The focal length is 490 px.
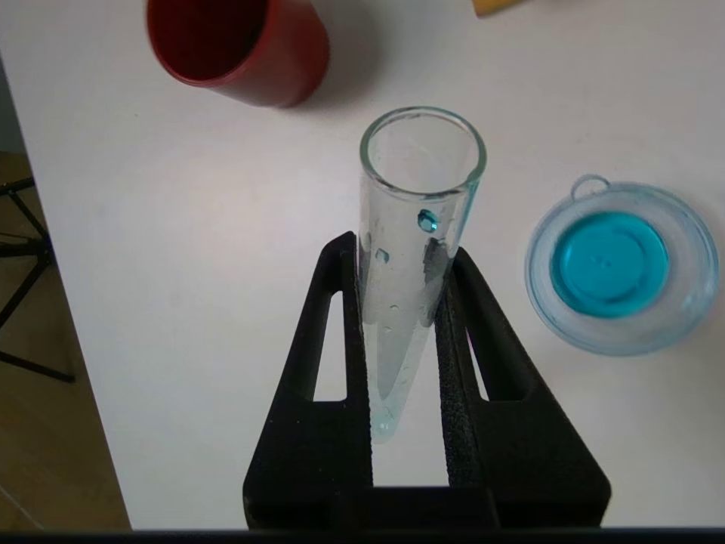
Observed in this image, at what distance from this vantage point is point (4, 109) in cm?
71.8

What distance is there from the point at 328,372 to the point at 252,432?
0.09 metres

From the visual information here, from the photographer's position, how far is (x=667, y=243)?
27.6cm

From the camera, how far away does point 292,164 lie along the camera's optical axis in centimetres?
34.7

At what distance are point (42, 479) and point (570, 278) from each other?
6.213 ft

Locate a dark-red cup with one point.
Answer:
(238, 44)

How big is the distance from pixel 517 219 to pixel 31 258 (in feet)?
5.44

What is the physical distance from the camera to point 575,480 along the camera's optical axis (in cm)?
6.9

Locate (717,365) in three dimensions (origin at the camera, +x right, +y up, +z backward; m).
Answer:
(0.200, -0.053, -0.276)

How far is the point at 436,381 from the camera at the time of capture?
0.33 m

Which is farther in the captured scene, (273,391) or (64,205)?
(64,205)

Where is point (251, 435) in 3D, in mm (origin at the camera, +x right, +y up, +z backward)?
(-88, -129, -382)

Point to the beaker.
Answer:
(702,264)

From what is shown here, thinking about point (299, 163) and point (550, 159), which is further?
point (299, 163)

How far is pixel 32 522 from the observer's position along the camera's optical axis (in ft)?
5.35

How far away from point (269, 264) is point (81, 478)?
158.4cm

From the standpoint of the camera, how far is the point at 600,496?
0.07 m

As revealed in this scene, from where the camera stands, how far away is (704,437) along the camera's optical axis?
28.1 centimetres

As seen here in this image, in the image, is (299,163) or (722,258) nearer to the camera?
(722,258)
